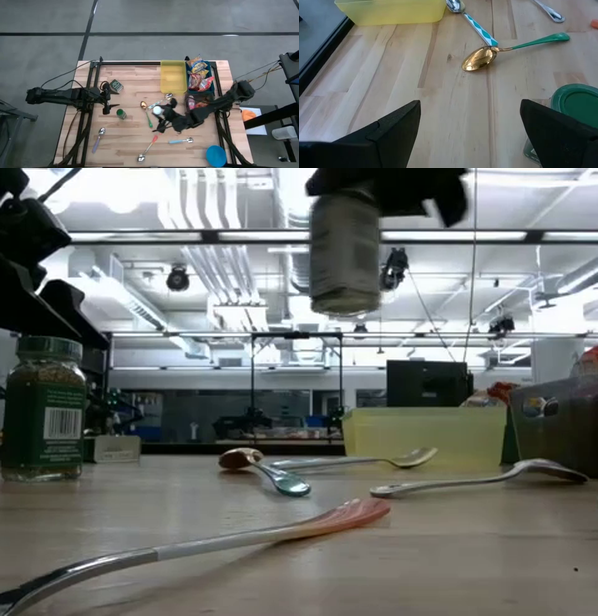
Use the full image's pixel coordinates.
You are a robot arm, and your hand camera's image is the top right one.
(1) Euclidean distance, fingertips → the green-lidded jar seen at (584, 106)? I need it in centimetres.
Solution: I estimate 8.0 cm.
